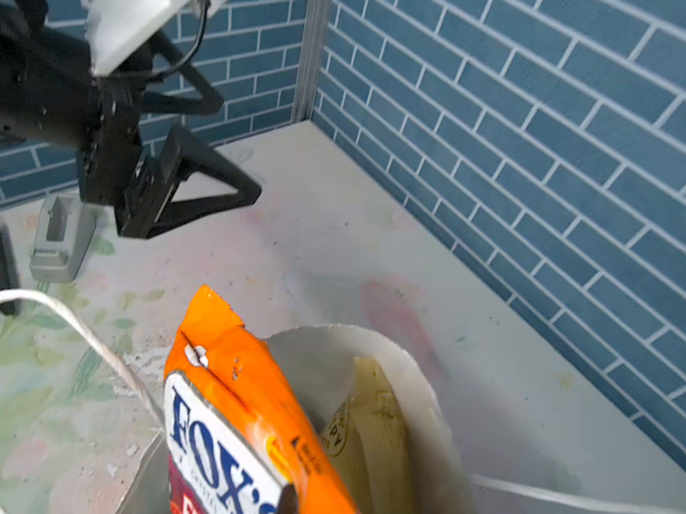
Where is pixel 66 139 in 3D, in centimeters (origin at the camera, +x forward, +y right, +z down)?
(21.7, -15.0, -6.0)

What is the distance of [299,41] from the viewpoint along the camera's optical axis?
84.3cm

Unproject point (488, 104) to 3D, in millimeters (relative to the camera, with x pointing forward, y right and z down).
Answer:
(645, 206, -206)

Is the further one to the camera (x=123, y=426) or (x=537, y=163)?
(x=537, y=163)

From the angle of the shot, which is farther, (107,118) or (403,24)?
(403,24)

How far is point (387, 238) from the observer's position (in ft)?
2.439

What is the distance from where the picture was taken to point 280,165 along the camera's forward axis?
0.798 metres

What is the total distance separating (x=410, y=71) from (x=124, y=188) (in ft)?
1.973

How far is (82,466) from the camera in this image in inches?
16.26

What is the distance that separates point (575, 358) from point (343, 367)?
1.743 ft

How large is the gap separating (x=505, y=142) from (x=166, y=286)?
52.1cm

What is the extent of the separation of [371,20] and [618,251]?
506 millimetres

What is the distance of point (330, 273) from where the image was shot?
0.663m

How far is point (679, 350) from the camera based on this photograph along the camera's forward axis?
1.880 feet

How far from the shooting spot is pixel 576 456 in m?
0.573

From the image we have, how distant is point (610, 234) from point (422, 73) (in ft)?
1.158

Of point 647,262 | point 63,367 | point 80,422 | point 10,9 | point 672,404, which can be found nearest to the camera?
point 10,9

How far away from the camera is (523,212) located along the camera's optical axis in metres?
0.664

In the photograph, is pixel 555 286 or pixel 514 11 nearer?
pixel 514 11

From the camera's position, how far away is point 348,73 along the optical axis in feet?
2.734

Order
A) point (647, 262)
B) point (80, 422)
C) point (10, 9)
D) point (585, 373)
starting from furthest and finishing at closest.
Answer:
point (585, 373) > point (647, 262) > point (80, 422) > point (10, 9)

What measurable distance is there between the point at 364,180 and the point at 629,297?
44.6cm

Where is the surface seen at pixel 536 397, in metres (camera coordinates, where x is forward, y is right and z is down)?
(0.613, 0.261, 0.181)
